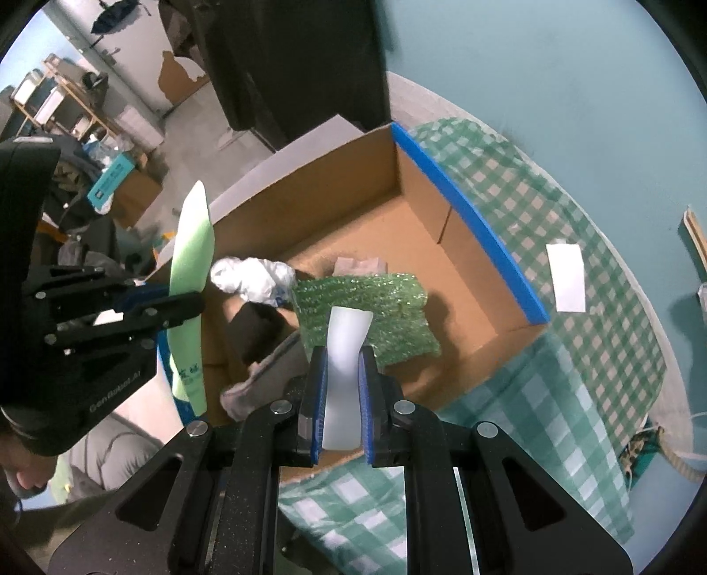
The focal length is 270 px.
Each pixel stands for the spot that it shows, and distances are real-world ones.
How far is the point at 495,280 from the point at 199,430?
9.11 inches

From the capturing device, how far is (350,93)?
0.789 m

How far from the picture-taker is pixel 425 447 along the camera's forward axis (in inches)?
2.39

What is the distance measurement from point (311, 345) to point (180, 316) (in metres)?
0.088

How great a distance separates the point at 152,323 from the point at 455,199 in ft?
0.755

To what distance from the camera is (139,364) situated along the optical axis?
93mm

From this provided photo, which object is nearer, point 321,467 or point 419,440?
point 419,440

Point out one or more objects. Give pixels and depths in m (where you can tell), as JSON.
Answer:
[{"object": "open cardboard box", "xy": [354, 186], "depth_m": 0.288}, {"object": "crumpled white bag", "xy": [252, 279], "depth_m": 0.265}, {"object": "checked cloth", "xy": [575, 354]}, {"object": "light green foam sheet", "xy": [192, 248], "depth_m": 0.158}, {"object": "grey cloth", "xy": [261, 376], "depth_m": 0.247}]

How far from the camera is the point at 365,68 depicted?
0.718 meters

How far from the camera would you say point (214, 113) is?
5.176ft

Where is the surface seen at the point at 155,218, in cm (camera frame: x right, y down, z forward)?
(-118.2, -43.3, 139.7)

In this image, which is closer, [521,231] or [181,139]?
[521,231]

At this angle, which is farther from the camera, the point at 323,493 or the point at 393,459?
the point at 323,493

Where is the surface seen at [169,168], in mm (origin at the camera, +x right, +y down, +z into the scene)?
(-1211, -830, 1506)

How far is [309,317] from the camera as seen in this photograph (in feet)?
0.616

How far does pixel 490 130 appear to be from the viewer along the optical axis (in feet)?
2.109

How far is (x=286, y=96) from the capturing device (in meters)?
0.661

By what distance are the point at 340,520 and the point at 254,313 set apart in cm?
26.7
